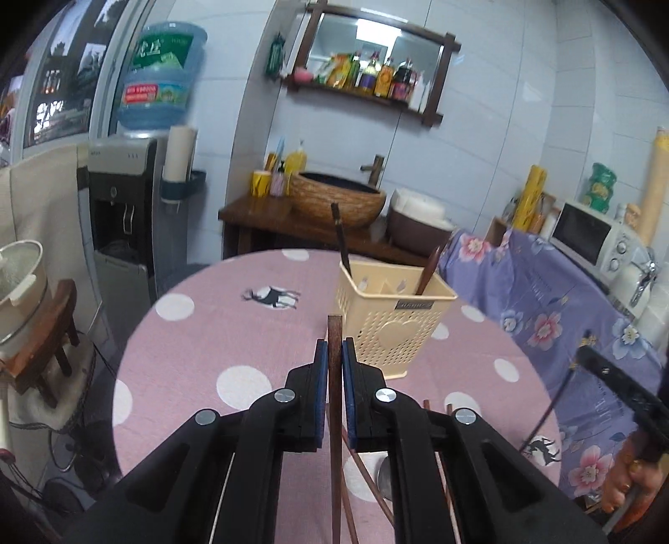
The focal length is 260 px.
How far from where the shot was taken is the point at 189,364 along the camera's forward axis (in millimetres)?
287

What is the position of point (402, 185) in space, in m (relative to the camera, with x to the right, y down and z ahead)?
(0.334, -0.474, 1.187)

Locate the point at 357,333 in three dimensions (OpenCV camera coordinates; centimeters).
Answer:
(2.4, 5.8, 27.7)

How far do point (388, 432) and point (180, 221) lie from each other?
1001mm

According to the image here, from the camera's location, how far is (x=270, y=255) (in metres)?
0.598

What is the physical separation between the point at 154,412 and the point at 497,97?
5.537 ft

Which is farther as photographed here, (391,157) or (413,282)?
(391,157)

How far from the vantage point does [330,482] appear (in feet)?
0.679

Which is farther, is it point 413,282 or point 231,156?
point 231,156

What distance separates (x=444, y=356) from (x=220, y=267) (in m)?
0.479

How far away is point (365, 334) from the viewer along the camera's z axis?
280 millimetres

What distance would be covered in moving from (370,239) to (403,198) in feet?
0.593

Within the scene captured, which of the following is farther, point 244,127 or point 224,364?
point 244,127

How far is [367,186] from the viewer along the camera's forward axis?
1.070 meters

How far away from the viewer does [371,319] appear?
10.57 inches

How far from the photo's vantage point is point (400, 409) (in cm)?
6.6

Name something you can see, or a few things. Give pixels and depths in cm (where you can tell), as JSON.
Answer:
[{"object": "water dispenser", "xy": [125, 201]}, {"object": "pink dotted table", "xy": [200, 335], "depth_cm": 33.6}, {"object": "dark utensil", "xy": [340, 239]}, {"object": "cream utensil basket", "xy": [395, 327], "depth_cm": 28.7}, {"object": "brown chopstick", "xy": [334, 335], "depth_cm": 11.8}]

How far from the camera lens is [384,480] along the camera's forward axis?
8.15 inches
